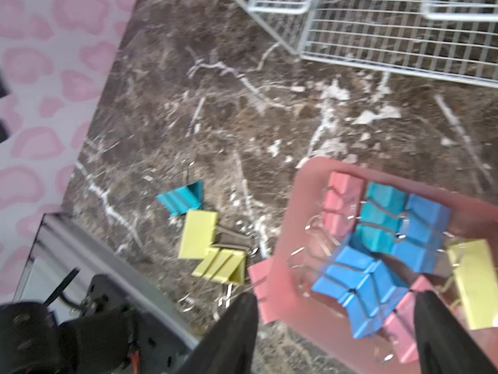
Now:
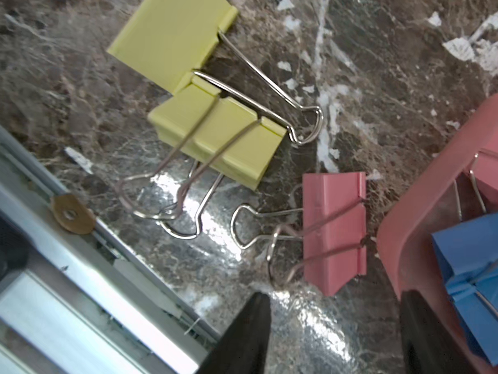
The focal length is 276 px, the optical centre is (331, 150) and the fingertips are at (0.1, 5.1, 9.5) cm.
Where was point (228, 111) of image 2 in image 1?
[220, 255]
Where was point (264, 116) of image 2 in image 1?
[234, 250]
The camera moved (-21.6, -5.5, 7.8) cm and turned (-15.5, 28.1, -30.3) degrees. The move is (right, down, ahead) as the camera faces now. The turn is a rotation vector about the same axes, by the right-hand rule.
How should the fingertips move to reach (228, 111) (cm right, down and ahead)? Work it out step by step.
Same point in image 1: (220, 255)
Lens distortion: small
Corrected for the turn = (220, 255) rotated by (15.5, -28.1, 30.3) degrees = (-22, 63)
Parallax in x = -22 - 228 = -250 px
Pixels from centre = -22 - 331 = -353 px
Depth = (focal length × move right - pixels from centre × move ahead) / parallax = (276 × (-21.6) - (-353) × 7.8) / (-250) = (-5961.6 - (-2753.4)) / (-250) = -3208.2 / (-250) = 12.8 cm
Right of the camera = (x - centre x) × depth / focal length = (228 - 331) × 12.8 / 276 = -4.8 cm
Down from the camera = (y - centre y) × depth / focal length = (111 - 150) × 12.8 / 276 = -1.8 cm
From the fingertips = (right, down, depth) - fingertips = (-4.8, -1.8, 12.8) - (0.1, 5.1, 9.5) = (-4.9, -6.9, 3.3) cm
Is that point where the fingertips would close? no
